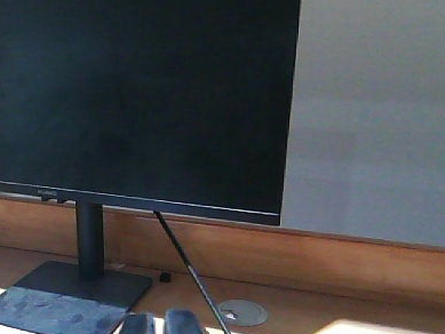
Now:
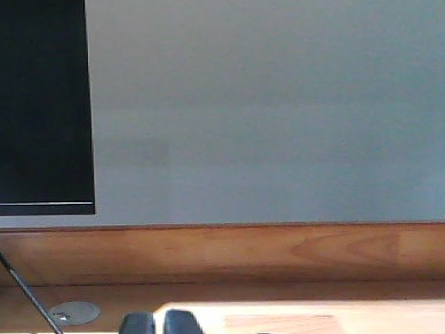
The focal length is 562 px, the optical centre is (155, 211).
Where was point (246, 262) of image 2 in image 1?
[435, 289]
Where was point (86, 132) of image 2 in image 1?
[282, 143]
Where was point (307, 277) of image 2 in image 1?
out of view
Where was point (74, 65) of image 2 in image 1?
[279, 75]
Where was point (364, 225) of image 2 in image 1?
out of view
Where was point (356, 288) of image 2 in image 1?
out of view
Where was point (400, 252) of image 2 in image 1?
out of view
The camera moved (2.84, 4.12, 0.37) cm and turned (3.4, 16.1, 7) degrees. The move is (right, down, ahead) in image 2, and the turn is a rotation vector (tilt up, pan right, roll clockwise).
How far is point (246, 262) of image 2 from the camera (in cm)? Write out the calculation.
Match in image 1: (435, 289)
Lens distortion: small
With the camera's turn undone = (435, 289) rotated by (-3.4, -16.1, -7) degrees = (268, 292)
Parallax in y = 292 - 262 = 30 px
Pixels from centre = 292 - 211 = 81 px
Depth = (focal length * move down - pixels from centre * move ahead) / parallax = (562 * 4.12 - 81 * 0.37) / 30 = (2315.44 - 29.97) / 30 = 2285.47 / 30 = 76.2 cm
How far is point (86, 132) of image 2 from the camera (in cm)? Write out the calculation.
Match in image 1: (282, 143)
Lens distortion: small
With the camera's turn undone = (282, 143) rotated by (-3.4, -16.1, -7) degrees = (115, 173)
Parallax in y = 173 - 132 = 41 px
Pixels from centre = 173 - 211 = -38 px
Depth = (focal length * move down - pixels from centre * move ahead) / parallax = (562 * 4.12 - (-38) * 0.37) / 41 = (2315.44 - (-14.06)) / 41 = 2329.5 / 41 = 56.8 cm
